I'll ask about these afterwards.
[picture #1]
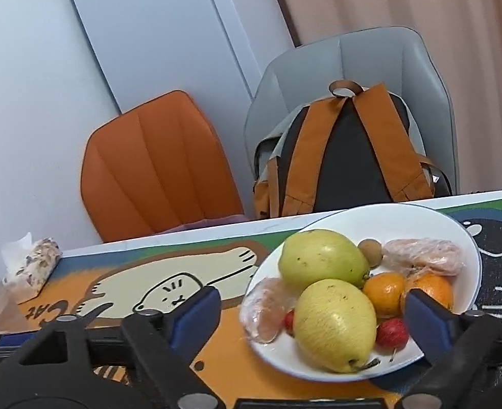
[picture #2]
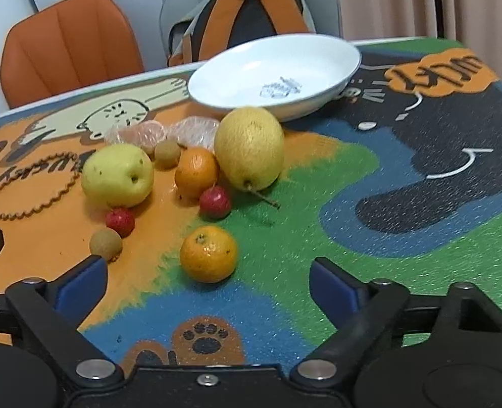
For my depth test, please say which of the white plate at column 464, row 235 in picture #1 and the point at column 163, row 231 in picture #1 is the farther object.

the point at column 163, row 231 in picture #1

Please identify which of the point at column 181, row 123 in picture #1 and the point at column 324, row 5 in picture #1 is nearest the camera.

the point at column 181, row 123 in picture #1

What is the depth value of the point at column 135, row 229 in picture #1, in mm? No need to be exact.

roughly 1156 mm

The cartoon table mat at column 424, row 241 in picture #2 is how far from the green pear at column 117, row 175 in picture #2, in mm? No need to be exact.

roughly 243 mm

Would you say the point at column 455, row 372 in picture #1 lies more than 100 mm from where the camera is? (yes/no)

no

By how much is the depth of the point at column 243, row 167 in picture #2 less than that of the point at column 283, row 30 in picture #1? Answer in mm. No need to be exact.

1012 mm

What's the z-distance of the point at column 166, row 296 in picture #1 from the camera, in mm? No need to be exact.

roughly 466 mm

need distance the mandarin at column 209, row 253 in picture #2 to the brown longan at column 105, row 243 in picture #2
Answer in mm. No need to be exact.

roughly 98 mm

